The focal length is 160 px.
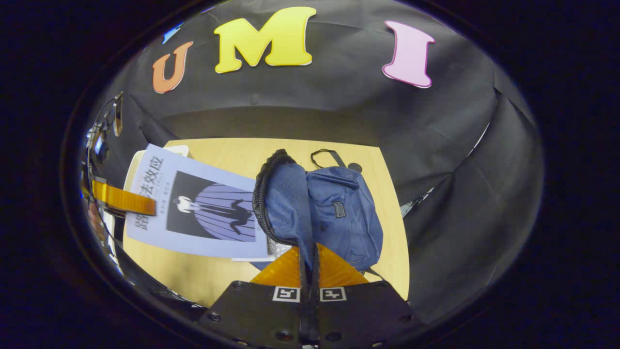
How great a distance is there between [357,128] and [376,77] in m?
0.25

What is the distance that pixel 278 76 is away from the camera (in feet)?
1.25

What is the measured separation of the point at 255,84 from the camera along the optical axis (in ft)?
1.35

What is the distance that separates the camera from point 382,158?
607 mm

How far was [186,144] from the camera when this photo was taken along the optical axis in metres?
0.65

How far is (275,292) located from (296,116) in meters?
0.59

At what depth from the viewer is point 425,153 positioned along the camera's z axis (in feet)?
1.77

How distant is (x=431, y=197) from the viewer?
2.570 feet

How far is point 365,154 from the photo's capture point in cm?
61.1

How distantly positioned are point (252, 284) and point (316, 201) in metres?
0.35

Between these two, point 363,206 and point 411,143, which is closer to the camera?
point 363,206

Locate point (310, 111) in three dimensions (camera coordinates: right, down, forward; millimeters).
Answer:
(11, -310, 499)

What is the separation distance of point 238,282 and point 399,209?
522mm

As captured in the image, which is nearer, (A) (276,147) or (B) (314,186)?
(B) (314,186)

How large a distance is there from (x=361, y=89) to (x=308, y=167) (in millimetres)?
356

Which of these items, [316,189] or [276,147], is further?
[276,147]

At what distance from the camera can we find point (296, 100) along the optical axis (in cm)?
46.1

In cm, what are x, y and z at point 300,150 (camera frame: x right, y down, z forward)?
(-2.8, -17.7, 61.5)

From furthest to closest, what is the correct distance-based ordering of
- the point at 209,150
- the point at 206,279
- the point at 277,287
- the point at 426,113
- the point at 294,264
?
1. the point at 209,150
2. the point at 426,113
3. the point at 206,279
4. the point at 294,264
5. the point at 277,287

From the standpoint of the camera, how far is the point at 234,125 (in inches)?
23.30

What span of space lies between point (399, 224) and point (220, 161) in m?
0.71

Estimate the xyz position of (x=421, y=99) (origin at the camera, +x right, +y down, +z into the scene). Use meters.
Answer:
(0.381, -0.341, 0.346)

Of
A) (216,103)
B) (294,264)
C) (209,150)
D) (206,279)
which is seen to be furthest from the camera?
(209,150)
